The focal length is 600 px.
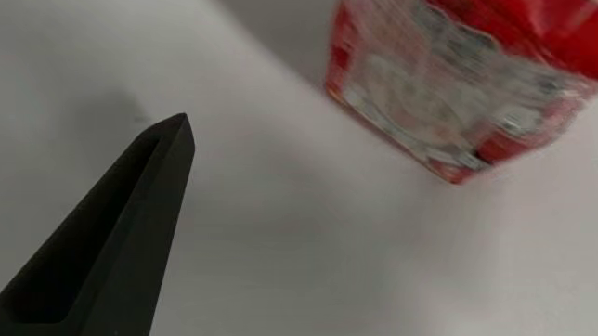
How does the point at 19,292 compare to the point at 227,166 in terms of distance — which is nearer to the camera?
the point at 19,292

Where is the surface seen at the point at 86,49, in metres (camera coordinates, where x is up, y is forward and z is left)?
(0.033, 0.176, 0.058)

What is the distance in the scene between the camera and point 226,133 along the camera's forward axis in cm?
17.0

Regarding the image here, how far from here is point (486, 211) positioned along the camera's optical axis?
16.2 cm

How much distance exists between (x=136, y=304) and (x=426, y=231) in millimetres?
90

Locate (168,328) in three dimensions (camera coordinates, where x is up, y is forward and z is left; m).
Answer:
(-0.041, 0.161, 0.033)

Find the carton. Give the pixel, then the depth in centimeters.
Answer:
[498,4], 8.4 centimeters

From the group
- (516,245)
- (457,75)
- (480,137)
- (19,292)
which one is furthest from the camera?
(516,245)

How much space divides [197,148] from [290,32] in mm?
43

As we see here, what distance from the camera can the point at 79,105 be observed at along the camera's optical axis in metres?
0.17

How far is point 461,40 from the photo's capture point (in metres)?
0.09

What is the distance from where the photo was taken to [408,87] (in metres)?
0.12

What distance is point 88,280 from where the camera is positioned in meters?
0.08

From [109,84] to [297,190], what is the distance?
60 millimetres

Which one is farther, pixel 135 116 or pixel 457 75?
pixel 135 116

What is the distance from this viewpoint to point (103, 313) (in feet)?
0.27

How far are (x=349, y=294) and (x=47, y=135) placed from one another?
3.63 inches

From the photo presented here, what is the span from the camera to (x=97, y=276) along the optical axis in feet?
0.27
